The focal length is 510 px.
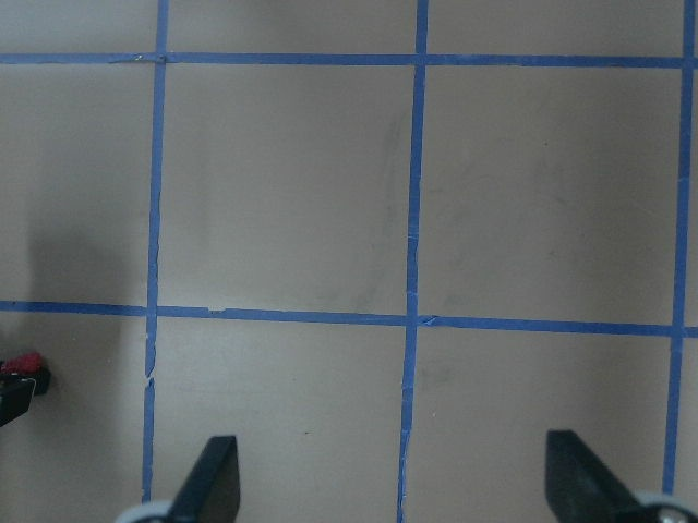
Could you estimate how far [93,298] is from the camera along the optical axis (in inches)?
18.88

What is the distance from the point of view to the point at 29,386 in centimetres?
43.7

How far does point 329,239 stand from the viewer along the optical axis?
466 millimetres

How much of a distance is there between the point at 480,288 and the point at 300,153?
0.20 metres

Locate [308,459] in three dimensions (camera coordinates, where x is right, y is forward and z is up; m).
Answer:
(-0.039, 0.472, -0.183)

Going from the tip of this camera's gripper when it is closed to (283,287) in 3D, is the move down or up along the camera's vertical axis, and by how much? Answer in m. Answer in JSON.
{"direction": "up", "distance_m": 0.035}

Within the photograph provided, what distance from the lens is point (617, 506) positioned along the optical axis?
4.30 inches

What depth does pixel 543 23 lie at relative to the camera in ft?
1.48

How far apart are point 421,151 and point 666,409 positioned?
31.9 centimetres

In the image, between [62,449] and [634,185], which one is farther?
[62,449]

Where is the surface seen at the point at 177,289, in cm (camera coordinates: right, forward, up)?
(-16.2, 47.5, -2.5)

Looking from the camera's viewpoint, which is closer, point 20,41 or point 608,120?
point 608,120

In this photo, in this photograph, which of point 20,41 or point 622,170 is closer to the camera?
point 622,170

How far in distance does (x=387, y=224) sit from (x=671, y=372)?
28.5 cm

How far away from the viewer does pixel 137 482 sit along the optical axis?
1.578ft

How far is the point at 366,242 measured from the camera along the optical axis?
0.46 m

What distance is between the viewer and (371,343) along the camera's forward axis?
0.47 meters

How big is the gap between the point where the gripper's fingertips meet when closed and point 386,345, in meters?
0.31

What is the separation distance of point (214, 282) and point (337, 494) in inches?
8.98

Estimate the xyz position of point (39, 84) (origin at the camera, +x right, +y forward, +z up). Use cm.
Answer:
(-29.5, 47.8, 17.0)

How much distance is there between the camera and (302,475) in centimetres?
47.2

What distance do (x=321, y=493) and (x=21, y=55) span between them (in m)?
0.50

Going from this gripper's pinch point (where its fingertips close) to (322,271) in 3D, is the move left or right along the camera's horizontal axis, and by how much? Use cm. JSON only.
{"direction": "left", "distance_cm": 3.8}

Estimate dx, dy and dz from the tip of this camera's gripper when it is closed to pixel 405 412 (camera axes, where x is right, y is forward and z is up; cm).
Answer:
(3.8, 30.5, -8.0)

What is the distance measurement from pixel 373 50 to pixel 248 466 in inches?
15.84
